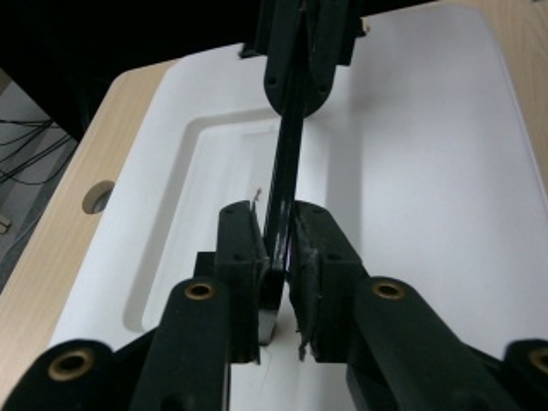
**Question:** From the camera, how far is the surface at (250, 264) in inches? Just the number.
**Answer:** 3.3

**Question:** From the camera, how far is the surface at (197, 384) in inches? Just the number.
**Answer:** 2.1

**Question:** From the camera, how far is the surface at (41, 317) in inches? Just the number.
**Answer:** 14.0

